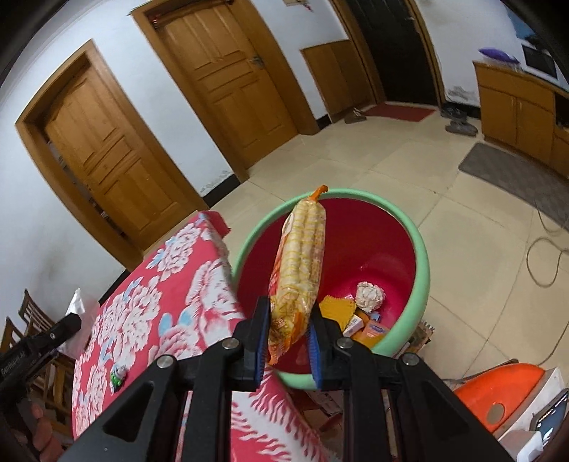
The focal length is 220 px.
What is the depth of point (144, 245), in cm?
194.0
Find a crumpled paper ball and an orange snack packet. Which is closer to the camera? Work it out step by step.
Crumpled paper ball: at (370, 295), depth ≈ 36.6 cm
Orange snack packet: at (298, 270), depth ≈ 10.9 cm
Compare the depths: 10.9 < 36.6
Closer to the camera: orange snack packet
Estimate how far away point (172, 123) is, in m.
1.327
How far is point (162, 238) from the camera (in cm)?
192.9
